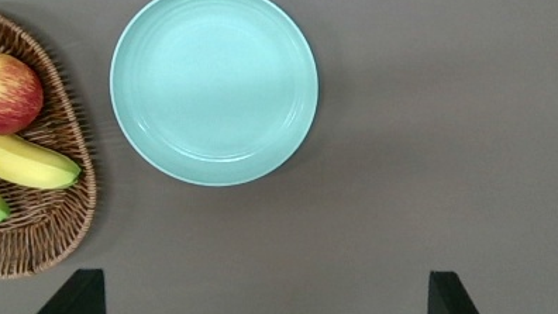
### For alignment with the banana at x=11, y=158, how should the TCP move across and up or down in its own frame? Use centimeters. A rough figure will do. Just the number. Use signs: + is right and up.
(-26, -4)

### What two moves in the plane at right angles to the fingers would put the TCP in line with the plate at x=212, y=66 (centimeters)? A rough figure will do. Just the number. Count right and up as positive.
(-8, 4)

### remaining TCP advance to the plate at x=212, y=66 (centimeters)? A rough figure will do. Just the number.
38

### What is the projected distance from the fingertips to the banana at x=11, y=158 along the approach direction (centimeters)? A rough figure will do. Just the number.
34

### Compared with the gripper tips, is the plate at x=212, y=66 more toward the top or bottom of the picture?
top

